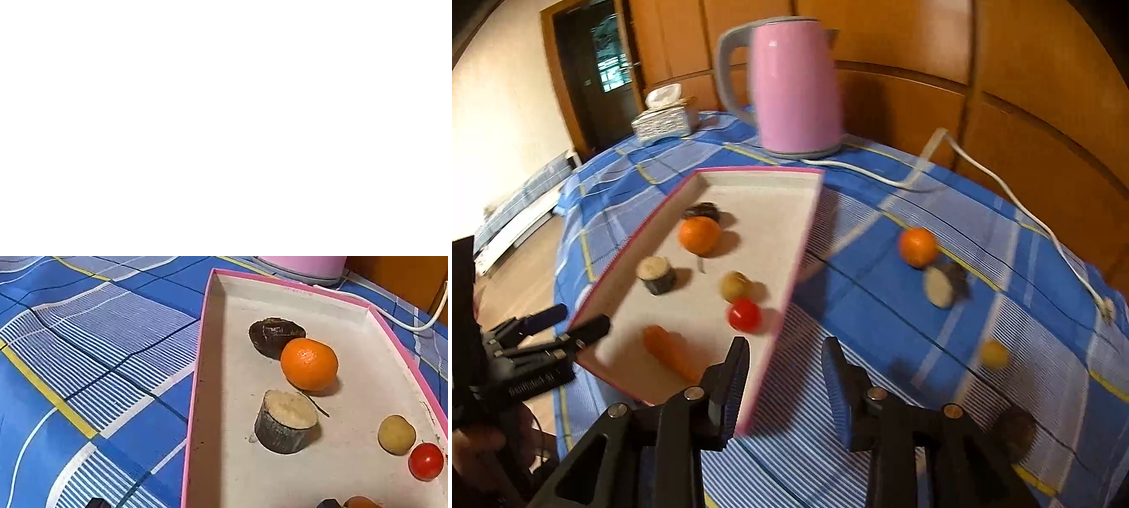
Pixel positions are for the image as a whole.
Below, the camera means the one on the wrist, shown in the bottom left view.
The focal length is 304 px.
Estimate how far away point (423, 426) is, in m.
0.198
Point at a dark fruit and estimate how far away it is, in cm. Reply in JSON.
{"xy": [274, 336], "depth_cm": 21.5}
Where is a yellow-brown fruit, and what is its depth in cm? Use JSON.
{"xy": [396, 434], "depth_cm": 17.4}
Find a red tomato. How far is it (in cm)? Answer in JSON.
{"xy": [426, 461], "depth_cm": 16.4}
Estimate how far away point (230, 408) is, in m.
0.193
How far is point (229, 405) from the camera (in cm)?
19.4
